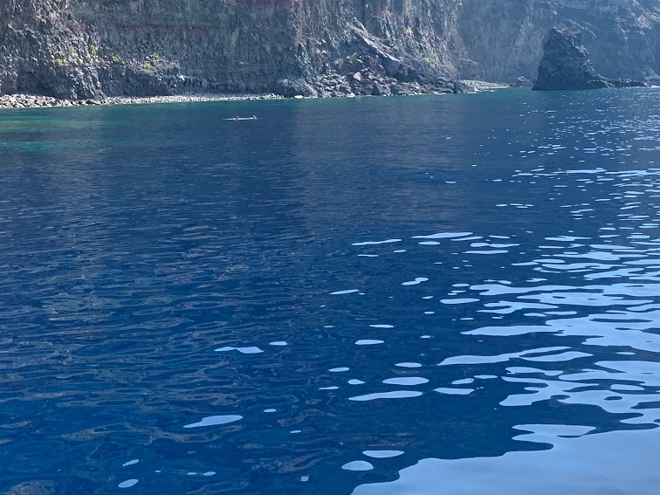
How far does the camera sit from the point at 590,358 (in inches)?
497

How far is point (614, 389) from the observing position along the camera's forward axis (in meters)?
11.4

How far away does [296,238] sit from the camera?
20.8m

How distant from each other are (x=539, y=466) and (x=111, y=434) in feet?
14.1

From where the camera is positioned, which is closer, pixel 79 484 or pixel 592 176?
pixel 79 484

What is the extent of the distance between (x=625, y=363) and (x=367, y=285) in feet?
17.3

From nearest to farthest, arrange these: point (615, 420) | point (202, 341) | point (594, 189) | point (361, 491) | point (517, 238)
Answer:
1. point (361, 491)
2. point (615, 420)
3. point (202, 341)
4. point (517, 238)
5. point (594, 189)

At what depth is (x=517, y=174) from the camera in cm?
3296

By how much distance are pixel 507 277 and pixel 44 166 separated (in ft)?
71.3

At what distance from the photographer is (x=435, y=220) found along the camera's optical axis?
23.3 metres

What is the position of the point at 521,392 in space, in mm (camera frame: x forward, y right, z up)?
(11307, 2241, -1691)

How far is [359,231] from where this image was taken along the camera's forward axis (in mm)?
21643

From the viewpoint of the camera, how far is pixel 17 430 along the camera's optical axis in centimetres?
983

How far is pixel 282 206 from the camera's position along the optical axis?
82.9 feet

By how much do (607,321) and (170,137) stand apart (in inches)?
1429

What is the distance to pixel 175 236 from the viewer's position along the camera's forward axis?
2086 cm

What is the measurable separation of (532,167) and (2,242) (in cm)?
2135

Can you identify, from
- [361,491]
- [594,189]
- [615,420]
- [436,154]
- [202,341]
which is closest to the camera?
[361,491]

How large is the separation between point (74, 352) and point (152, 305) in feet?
8.39

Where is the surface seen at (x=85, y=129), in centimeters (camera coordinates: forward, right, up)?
(5250, -1388, 671)

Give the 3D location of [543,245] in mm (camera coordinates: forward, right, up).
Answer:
(20253, 4512, 57)

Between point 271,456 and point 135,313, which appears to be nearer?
point 271,456

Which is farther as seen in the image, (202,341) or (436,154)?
(436,154)
